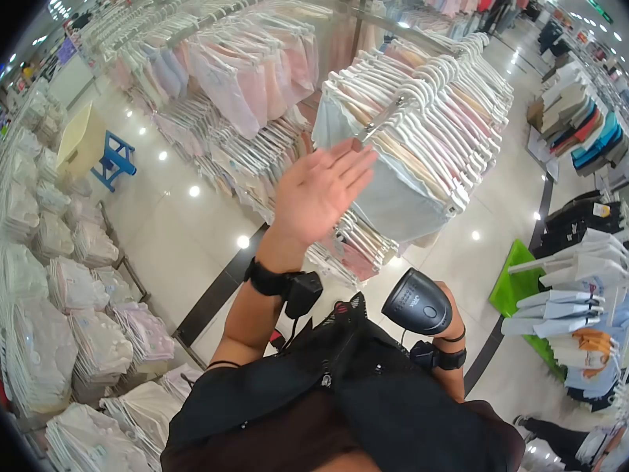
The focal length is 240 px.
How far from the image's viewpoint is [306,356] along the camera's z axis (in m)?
0.28

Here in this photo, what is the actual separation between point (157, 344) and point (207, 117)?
3.522 feet

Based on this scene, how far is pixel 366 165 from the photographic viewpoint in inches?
11.28

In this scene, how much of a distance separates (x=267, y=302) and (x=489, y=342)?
182.4 centimetres

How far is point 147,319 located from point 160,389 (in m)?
0.51

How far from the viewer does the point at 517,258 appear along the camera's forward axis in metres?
1.44

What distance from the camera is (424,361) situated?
0.30m

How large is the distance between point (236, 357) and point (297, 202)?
223mm

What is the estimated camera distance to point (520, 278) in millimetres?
1344

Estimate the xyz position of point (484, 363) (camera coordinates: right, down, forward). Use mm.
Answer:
(1216, 938, 1255)

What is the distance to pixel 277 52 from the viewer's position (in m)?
0.35

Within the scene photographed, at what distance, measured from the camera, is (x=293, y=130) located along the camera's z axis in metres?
0.69

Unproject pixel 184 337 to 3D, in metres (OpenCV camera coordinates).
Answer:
(-0.873, 0.664, 1.337)

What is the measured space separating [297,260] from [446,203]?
20.7 centimetres

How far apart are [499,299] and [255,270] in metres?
1.85

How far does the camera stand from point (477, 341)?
1.33 metres

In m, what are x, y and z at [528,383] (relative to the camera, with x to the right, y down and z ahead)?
(2.208, 1.570, 1.406)

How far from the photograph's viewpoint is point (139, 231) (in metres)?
1.58
